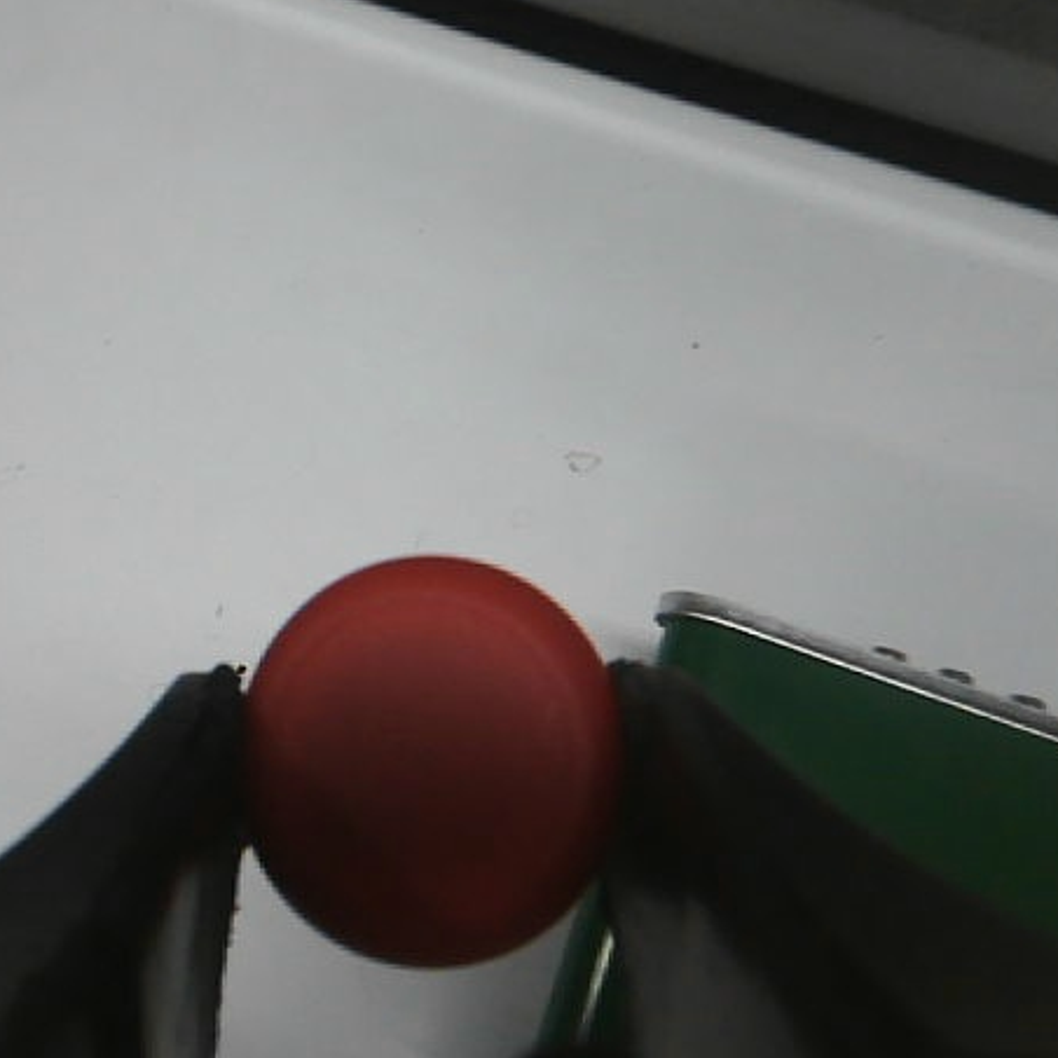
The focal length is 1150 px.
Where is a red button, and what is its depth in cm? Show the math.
Position in the image: (436, 740)
Opposite edges: (435, 558), (435, 965)
Apparent size = 965 - 558 = 407 px
Real size ≈ 3.8 cm
Depth = focal length × real size / apparent size = 1150 × 3.8 / 407 = 10.7 cm
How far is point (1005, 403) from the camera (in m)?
0.316
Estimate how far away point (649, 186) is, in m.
0.334
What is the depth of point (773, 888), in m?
0.072
